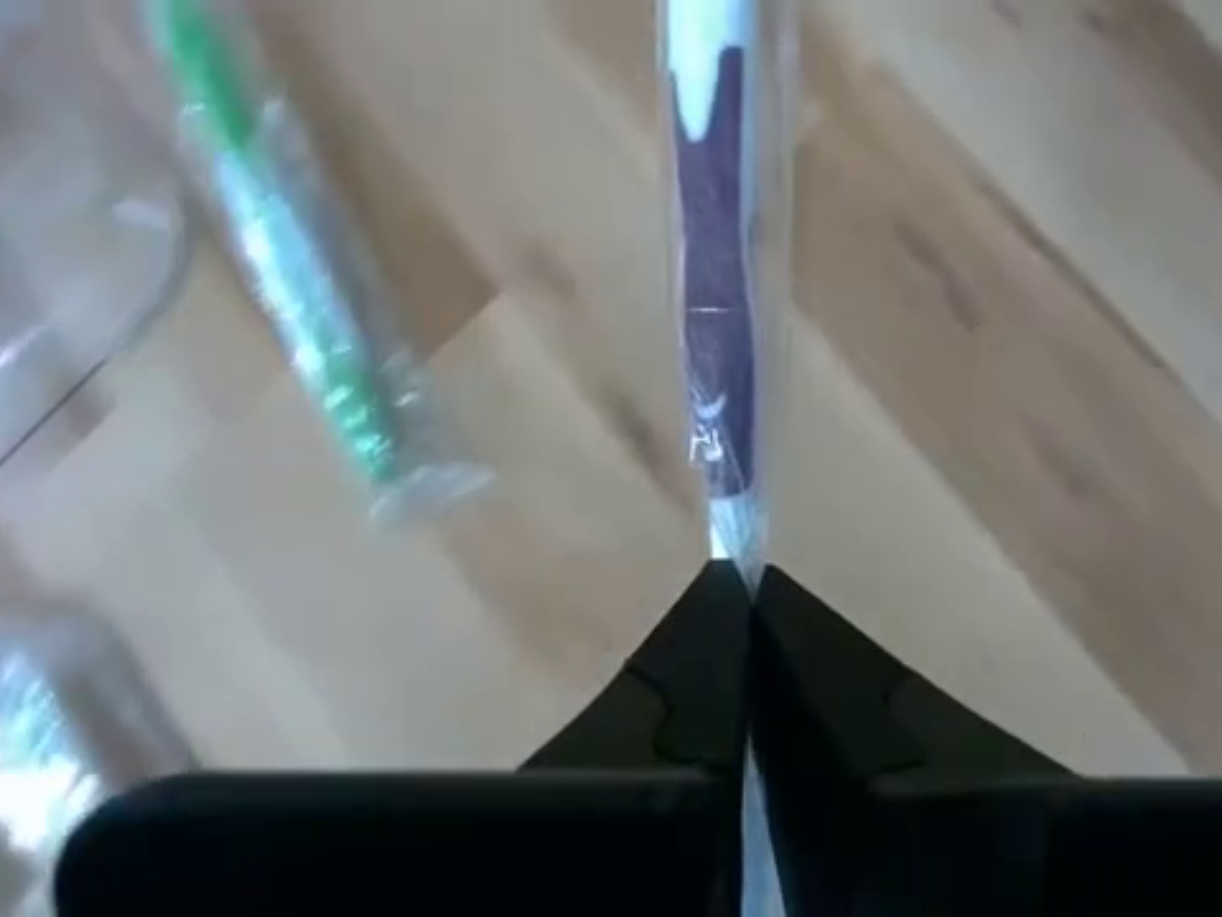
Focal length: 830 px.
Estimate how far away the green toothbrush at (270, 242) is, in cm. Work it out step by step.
True span ~ 1.6 cm
Endpoints: (242, 256), (311, 224)
Apparent span = sqrt((311 - 242)**2 + (256 - 224)**2) = 76 px
Distance = focal length * true span / apparent span = 830 * 1.6 / 76 = 17.5 cm
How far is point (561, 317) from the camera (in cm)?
17.0
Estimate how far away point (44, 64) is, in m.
0.197
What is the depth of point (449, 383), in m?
0.175
